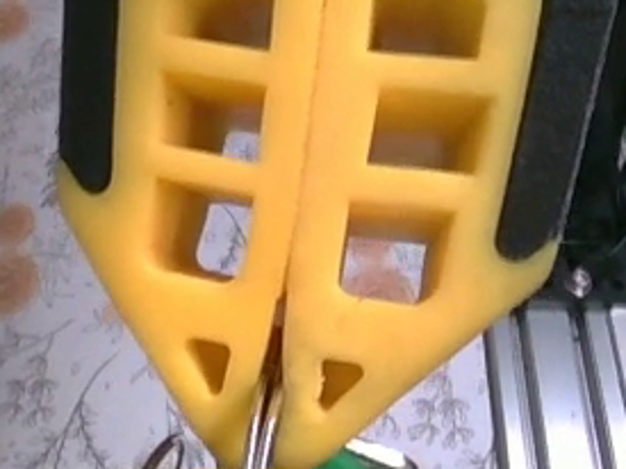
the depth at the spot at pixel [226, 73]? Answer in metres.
Around 0.085 metres.

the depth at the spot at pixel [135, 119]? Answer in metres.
Around 0.088 metres.

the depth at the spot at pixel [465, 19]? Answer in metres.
Around 0.087 metres.

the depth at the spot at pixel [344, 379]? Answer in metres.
Around 0.095 metres.

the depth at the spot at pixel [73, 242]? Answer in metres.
Around 0.490 metres.

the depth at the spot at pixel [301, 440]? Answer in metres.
Around 0.094 metres.

